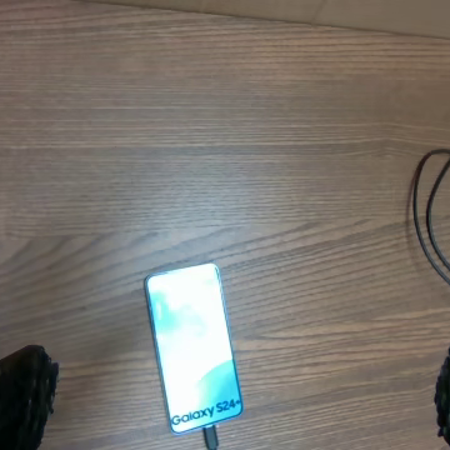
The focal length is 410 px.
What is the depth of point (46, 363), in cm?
9.5
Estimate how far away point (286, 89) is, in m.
0.495
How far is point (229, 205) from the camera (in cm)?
45.2
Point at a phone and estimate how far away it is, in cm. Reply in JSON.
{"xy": [183, 291], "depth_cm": 41.5}
